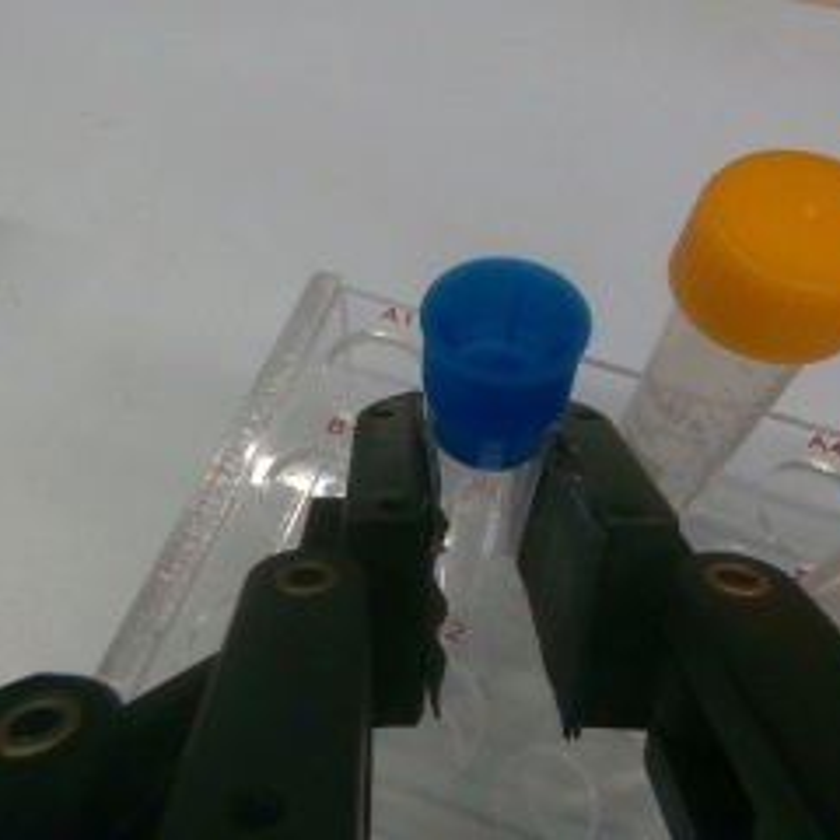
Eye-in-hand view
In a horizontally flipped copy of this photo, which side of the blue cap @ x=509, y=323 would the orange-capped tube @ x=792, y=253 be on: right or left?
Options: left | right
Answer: left
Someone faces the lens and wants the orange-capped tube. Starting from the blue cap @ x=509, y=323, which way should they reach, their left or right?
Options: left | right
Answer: left
